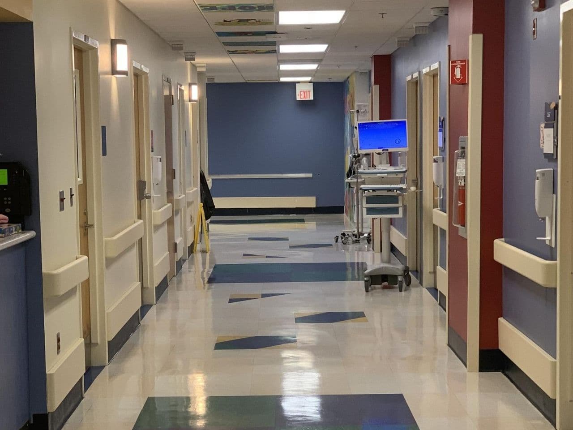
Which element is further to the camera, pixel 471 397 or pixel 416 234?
pixel 416 234

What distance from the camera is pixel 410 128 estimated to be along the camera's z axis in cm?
952

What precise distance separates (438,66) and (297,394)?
4180 mm

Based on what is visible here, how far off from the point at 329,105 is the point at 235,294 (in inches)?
397

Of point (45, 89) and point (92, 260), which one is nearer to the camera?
point (45, 89)

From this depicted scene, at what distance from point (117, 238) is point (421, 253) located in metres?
4.09

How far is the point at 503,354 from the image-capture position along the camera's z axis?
5.26 metres

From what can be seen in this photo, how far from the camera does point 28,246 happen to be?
4.02 metres

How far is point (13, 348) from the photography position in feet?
12.7

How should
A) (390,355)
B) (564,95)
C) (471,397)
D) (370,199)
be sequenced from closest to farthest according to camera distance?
(564,95) < (471,397) < (390,355) < (370,199)

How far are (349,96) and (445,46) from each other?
26.9ft

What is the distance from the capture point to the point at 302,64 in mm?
12805

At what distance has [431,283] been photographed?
27.8ft

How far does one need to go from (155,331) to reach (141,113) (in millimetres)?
2269

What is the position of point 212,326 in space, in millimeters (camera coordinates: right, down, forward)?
(-650, 980, 6773)

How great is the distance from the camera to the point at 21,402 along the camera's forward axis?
4.00 metres

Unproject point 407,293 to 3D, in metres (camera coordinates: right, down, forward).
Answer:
(1.29, 0.83, 8.20)

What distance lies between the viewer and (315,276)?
9344mm

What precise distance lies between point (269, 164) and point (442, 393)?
13.2m

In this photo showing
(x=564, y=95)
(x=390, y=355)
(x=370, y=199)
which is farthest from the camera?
(x=370, y=199)

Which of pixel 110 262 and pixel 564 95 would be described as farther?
pixel 110 262

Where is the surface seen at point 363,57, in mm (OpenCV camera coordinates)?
(1141, -2345, 11477)

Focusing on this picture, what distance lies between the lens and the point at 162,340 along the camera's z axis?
6328 millimetres
